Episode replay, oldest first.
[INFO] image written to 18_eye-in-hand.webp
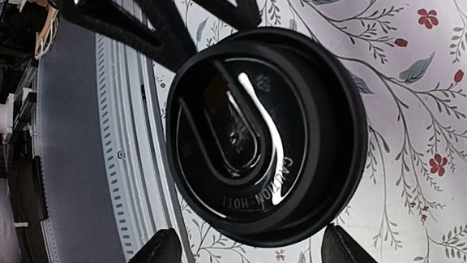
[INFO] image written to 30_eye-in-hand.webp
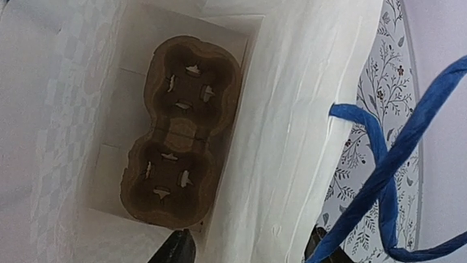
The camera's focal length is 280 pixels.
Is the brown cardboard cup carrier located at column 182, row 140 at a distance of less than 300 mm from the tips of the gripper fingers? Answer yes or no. yes
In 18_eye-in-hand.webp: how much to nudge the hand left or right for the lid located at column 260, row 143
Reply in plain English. Roughly 4 mm right.
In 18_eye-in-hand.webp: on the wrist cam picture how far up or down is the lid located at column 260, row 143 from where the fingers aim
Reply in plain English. Move 36 mm up.
